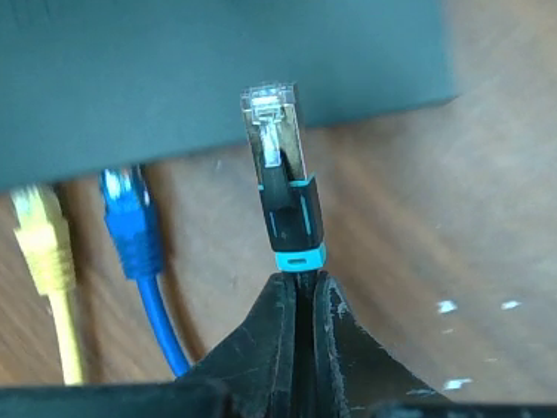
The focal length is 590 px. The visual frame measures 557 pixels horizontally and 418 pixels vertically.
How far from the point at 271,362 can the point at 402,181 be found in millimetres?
103

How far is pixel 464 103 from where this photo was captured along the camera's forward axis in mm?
173

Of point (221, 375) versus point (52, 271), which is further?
point (52, 271)

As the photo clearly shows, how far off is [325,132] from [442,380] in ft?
0.288

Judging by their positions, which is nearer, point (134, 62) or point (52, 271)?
point (134, 62)

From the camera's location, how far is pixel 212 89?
0.524 ft

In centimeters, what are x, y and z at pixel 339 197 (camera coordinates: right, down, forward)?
(1.9, -0.3, 18.3)

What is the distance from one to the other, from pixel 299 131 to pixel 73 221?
0.348 feet

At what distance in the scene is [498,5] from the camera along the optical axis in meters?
0.168

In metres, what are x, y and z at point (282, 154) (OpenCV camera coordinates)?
(0.001, -0.012, 0.125)

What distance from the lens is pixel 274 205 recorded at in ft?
0.421

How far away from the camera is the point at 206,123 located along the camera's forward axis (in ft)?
0.529

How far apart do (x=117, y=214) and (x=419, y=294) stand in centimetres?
9.6

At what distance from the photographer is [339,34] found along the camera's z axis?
0.152 metres

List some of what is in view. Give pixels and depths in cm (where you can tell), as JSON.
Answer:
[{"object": "plug", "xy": [273, 138], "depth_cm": 12.5}, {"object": "blue cable", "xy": [132, 221]}]

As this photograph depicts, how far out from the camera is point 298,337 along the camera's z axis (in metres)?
0.113

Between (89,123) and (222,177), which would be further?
(222,177)

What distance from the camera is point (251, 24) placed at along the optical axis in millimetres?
156
